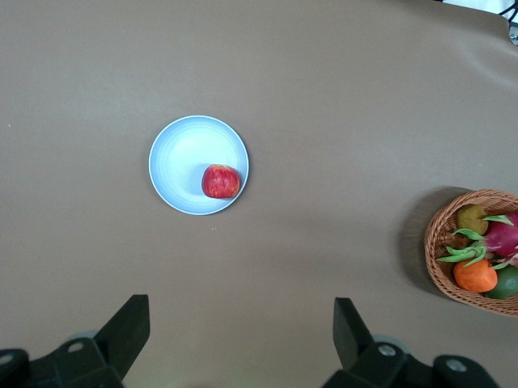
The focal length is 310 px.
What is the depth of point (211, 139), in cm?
63.9
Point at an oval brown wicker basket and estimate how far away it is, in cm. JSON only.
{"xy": [497, 202], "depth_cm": 64.4}
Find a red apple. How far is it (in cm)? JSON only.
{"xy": [220, 181], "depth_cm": 58.8}
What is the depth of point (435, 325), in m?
0.73
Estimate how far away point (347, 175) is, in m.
0.67
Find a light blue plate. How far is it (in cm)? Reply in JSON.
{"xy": [193, 143], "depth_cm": 63.8}
